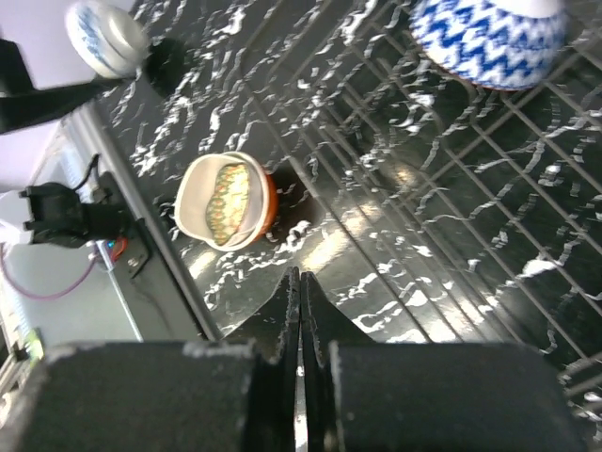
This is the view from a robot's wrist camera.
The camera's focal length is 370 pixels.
the spot at (289, 245) depth from viewpoint: 0.456 m.
depth excess of the spot at (433, 180) over the spot at (580, 187): 0.063 m.
closer to viewer the spot at (214, 224) vs the spot at (577, 35): The spot at (577, 35).
the spot at (182, 261) depth value: 0.558 m.
the spot at (319, 184) distance from viewpoint: 0.435 m.
